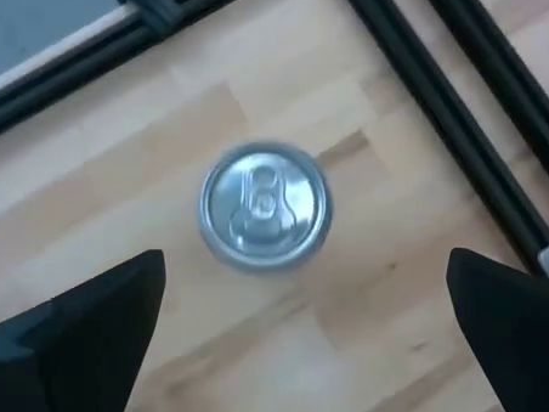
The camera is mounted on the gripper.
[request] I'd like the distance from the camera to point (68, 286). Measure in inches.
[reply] Approximately 11.8 in.
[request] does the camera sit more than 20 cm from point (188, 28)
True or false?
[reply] True.
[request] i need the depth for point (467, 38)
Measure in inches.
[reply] Approximately 12.0 in.
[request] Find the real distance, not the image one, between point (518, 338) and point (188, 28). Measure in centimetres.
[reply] Approximately 31.8 cm.
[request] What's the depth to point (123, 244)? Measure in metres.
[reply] Approximately 0.302 m.
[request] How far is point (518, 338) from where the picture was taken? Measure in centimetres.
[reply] Approximately 8.0 cm.
